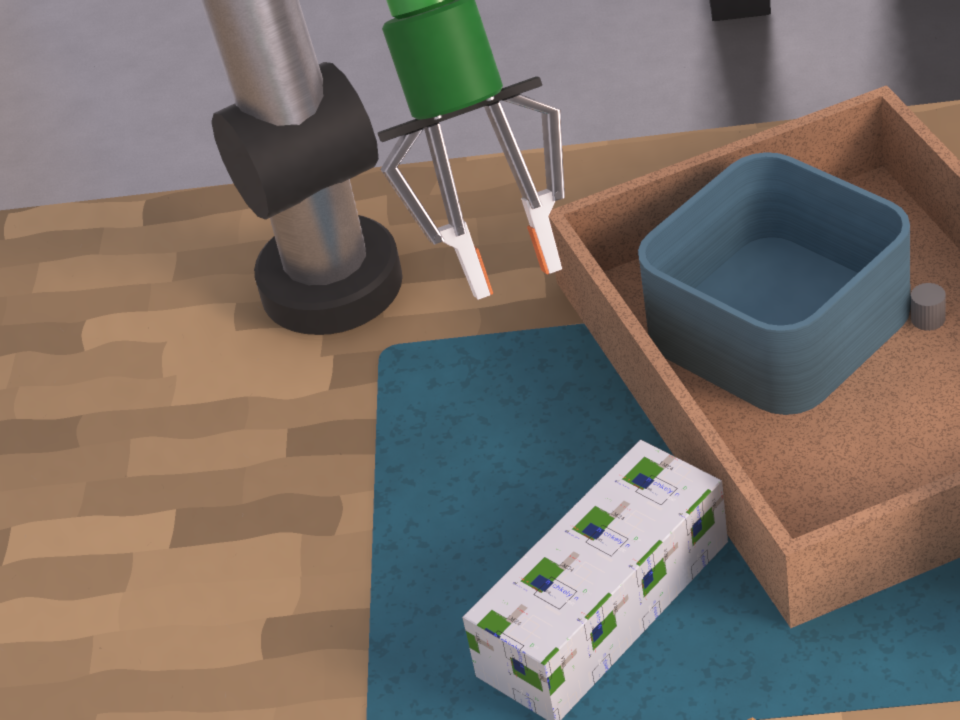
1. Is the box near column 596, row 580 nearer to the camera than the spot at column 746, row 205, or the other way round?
The box near column 596, row 580 is closer.
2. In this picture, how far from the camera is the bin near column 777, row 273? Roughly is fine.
1.7 m.
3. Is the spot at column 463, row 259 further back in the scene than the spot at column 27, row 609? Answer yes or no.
No.
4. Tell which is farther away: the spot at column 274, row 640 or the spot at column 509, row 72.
I think the spot at column 509, row 72.
